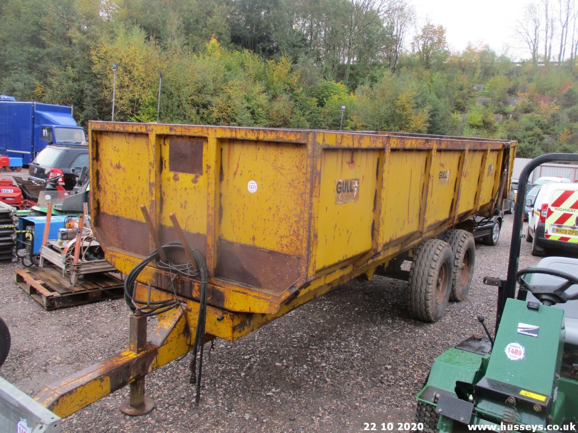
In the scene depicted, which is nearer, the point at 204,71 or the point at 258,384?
the point at 258,384

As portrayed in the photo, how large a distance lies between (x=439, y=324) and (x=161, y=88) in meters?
24.7

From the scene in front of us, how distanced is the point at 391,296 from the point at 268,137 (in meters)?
4.13

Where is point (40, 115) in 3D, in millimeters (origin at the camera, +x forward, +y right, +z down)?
(18688, -10703, -4345)

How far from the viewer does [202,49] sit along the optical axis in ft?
118

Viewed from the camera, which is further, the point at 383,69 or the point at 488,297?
the point at 383,69

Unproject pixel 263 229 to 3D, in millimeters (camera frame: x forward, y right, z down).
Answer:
(2990, -173, 90)

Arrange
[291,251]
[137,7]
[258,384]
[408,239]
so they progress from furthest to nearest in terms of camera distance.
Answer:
[137,7]
[408,239]
[258,384]
[291,251]

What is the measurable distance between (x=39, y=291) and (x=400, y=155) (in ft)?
14.8

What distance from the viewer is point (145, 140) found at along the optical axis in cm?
345

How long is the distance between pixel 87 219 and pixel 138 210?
2.92m

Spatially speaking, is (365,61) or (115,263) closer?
(115,263)

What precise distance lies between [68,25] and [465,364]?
35892mm

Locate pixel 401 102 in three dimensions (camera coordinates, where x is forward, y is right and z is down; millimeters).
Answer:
(29172, 7530, -7672)

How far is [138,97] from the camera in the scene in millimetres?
25297

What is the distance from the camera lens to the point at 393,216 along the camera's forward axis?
4.02 m

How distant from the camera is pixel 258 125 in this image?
93.7ft

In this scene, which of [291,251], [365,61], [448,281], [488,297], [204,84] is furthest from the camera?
[365,61]

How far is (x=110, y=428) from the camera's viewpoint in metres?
3.08

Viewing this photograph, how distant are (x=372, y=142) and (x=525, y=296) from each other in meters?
1.55

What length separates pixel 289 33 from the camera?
4225cm

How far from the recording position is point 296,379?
12.7 feet

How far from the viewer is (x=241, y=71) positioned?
31234mm
